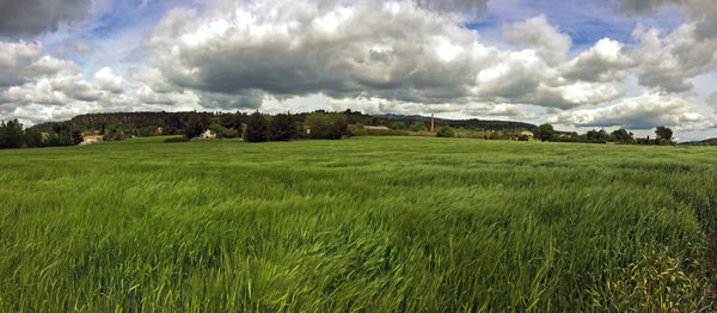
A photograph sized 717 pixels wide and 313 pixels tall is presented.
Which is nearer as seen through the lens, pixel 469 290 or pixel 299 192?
pixel 469 290

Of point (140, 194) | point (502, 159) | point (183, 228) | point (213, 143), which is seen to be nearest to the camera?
point (183, 228)

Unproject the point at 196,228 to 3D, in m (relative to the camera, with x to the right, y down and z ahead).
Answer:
(-1.21, 0.54, 2.13)

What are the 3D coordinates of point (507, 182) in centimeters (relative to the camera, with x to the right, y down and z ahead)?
(253, 44, 484)

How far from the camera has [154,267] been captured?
1626 millimetres

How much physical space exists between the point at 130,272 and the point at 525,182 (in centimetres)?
529

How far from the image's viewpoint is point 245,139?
255 ft

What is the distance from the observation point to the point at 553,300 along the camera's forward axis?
150 centimetres

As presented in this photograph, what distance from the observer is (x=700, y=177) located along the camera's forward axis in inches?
217

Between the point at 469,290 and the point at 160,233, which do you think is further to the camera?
the point at 160,233

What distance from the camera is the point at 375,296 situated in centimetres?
144

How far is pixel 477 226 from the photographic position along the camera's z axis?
2312 millimetres

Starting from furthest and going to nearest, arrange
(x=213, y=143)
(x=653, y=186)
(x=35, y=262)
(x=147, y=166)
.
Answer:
(x=213, y=143) > (x=147, y=166) > (x=653, y=186) > (x=35, y=262)

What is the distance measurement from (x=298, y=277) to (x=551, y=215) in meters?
2.55

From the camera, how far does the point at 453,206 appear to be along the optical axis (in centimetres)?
287

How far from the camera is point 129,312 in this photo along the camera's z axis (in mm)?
1274

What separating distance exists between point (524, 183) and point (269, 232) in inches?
172

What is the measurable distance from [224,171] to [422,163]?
691 centimetres

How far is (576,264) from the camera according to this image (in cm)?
178

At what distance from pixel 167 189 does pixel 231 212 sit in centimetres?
176

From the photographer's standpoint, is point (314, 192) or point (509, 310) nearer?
point (509, 310)

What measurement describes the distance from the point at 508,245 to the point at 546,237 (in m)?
0.35

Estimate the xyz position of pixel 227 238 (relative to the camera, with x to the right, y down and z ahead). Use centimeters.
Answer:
(-93, 58, 203)
